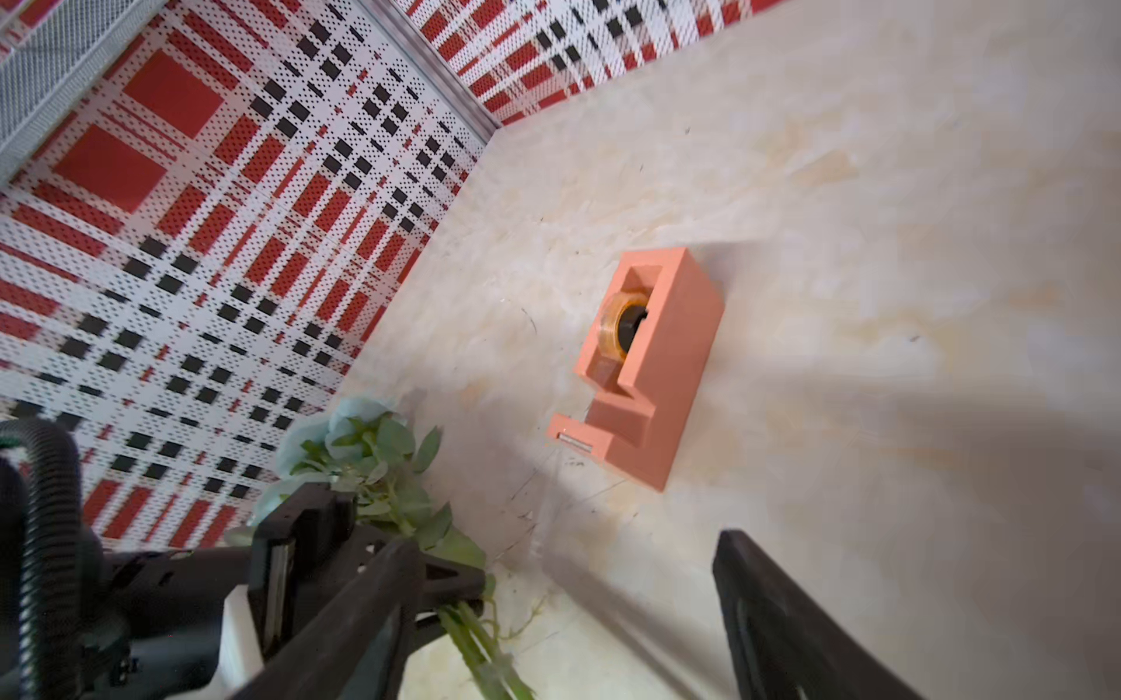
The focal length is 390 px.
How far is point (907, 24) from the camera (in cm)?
25.8
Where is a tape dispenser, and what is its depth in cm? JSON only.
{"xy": [653, 364], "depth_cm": 20.0}
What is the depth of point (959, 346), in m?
0.165
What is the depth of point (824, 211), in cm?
23.4
